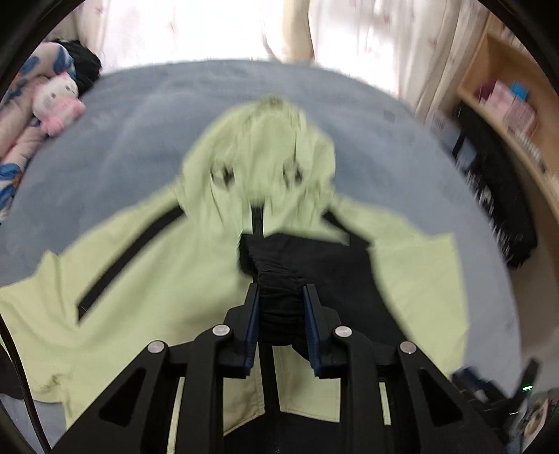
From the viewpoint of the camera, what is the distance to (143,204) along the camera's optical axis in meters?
0.232

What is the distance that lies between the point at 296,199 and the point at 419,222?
0.786 ft

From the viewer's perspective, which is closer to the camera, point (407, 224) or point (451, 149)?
point (407, 224)

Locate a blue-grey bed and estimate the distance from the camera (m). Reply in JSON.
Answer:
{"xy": [105, 147], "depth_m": 0.292}

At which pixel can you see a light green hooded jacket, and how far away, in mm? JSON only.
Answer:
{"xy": [168, 290], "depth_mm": 198}

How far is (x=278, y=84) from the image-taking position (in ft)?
1.684

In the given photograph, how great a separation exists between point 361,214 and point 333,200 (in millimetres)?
51

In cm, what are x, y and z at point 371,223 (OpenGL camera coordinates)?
(13.5, 2.0, -29.2)

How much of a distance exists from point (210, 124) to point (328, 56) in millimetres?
766

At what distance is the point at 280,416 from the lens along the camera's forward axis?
15.0cm

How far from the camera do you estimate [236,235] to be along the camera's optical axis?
24.2 cm

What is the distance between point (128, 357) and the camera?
0.151 metres

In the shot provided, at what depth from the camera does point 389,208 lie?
330mm

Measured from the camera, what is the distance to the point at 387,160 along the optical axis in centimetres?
40.4

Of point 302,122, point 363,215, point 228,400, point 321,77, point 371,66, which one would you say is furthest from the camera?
point 371,66

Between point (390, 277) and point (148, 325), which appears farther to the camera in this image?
point (390, 277)

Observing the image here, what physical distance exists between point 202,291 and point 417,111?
4.062 ft

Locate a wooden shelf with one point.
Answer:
(494, 57)

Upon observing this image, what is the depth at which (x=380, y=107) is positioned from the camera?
1.874 ft

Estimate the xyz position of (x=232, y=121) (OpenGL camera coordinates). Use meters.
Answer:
(-0.082, 0.206, -0.339)
